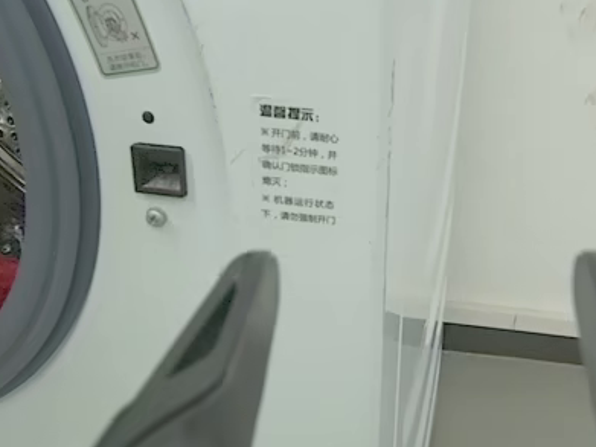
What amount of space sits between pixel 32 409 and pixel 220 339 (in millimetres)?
358

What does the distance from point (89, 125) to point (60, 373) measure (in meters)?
0.140

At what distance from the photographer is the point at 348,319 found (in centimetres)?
31.7

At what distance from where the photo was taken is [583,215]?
89.9 centimetres

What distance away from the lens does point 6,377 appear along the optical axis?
1.341 ft

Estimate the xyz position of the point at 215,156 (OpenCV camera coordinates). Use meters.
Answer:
(-0.033, -0.028, 0.320)

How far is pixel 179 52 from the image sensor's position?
306mm

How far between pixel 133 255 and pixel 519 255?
694mm

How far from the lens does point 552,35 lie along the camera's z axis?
32.61 inches

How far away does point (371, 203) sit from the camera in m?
0.290

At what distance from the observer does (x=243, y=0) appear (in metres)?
0.270

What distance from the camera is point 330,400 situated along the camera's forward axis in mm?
338

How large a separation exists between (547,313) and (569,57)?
342 millimetres

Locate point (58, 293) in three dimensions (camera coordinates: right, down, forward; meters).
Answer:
(-0.112, 0.033, 0.376)

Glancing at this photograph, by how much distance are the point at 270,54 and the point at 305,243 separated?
0.076m

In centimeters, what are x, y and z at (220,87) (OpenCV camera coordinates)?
(-2.8, -5.0, 28.6)

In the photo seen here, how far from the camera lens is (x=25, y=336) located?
392mm
